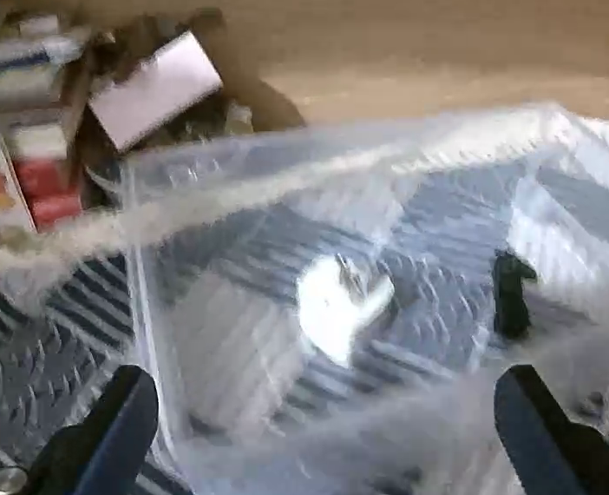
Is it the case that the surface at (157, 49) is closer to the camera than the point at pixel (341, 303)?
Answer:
no
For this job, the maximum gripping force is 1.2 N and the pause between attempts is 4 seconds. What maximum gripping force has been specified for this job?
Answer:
1.2 N
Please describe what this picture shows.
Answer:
The slightly blurred picture shows a clear plastic container holding a white object and a small black object, resting on a dark and light patterned surface, with assorted items piled at the upper left and dark gripper fingers at the lower edges.
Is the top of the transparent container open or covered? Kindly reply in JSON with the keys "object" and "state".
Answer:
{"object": "transparent container", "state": "open"}
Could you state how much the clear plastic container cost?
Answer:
The price of the container cannot be determined from the photo.
